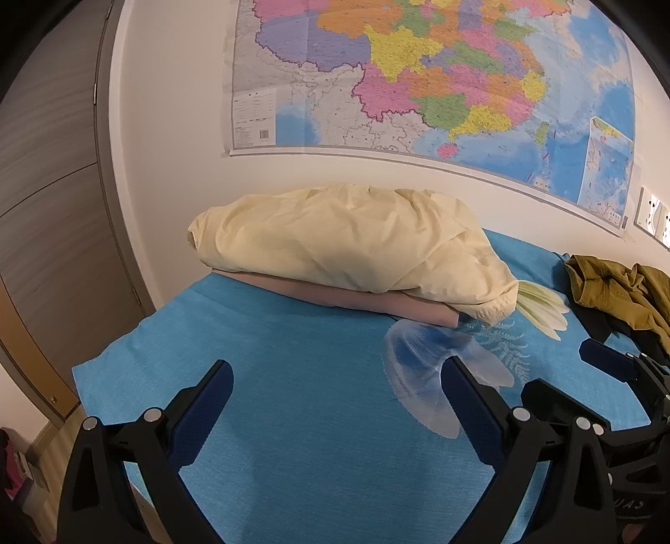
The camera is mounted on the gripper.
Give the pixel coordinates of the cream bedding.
(335, 247)
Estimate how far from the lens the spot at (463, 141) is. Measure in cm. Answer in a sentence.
Its depth is about 35.8cm.
